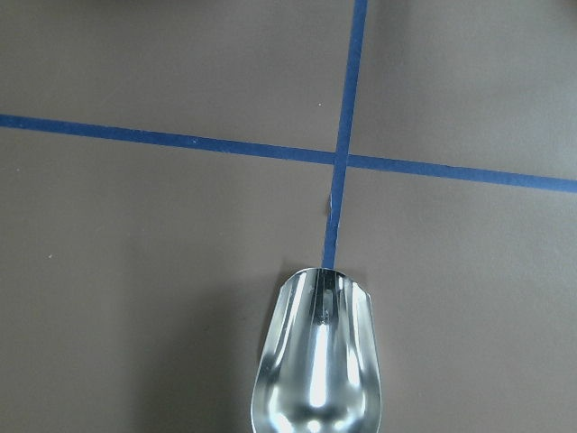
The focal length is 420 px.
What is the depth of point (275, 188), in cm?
33.8
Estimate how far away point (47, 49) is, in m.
0.330
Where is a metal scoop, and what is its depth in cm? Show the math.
Position in the image: (317, 385)
Edges: (262, 350), (375, 350)
Span in pixels = 375 - 262 = 113 px
Actual span ≈ 8.9 cm
Distance = focal length × actual span / span in pixels = 420 × 8.9 / 113 = 33.1 cm
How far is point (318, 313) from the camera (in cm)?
32.6
